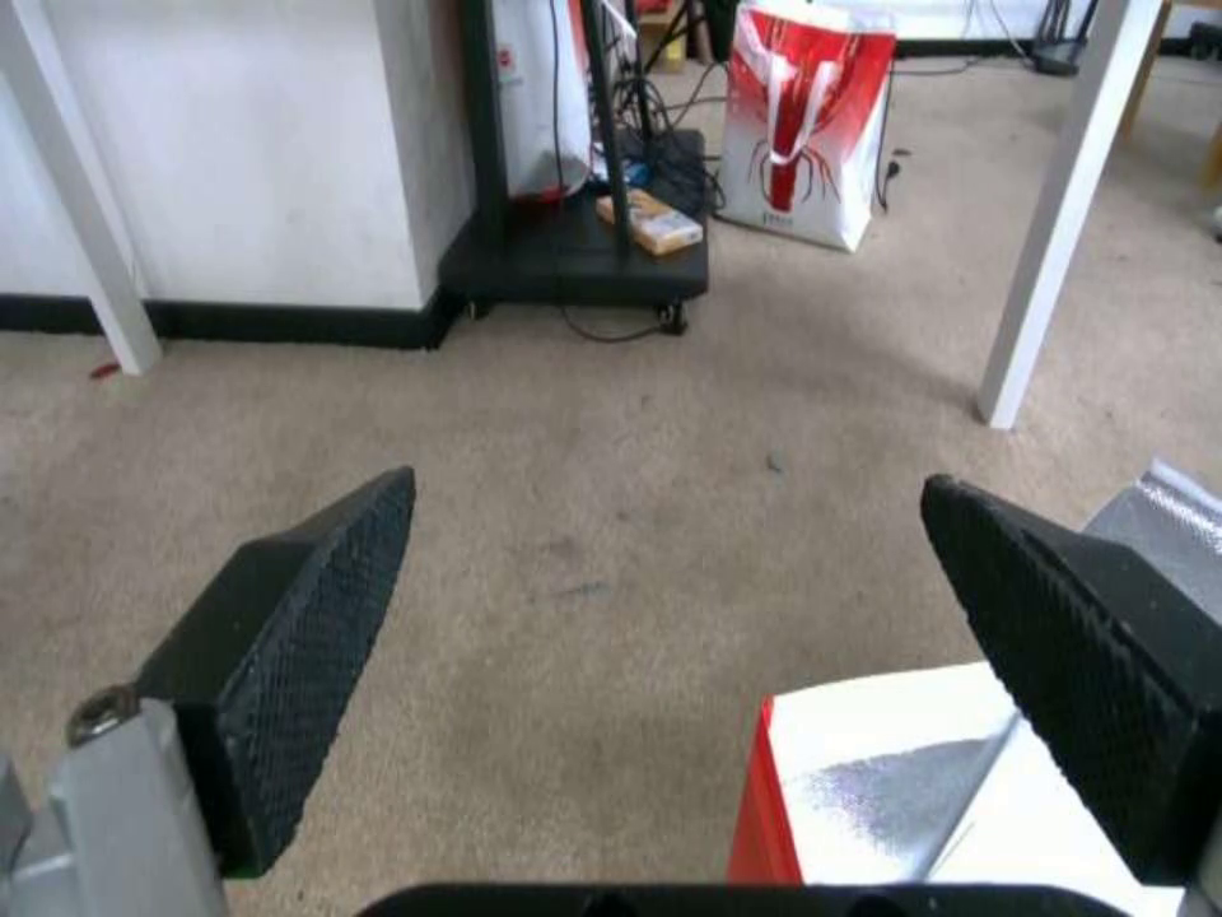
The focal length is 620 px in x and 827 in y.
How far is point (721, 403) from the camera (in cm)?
83.0
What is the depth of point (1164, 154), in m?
1.547
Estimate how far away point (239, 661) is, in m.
0.068
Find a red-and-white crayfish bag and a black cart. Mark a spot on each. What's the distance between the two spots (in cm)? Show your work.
Red-and-white crayfish bag: pixel (805, 121), depth ≈ 108.5 cm
Black cart: pixel (572, 241), depth ≈ 99.9 cm
Offset in the image plane ≈ 44.7 cm
Depth offset = 108.5 - 99.9 = 8.6 cm
Distance = √(offset in the image plane² + depth offset²) = √(44.7² + 8.6²) = 45.5 cm
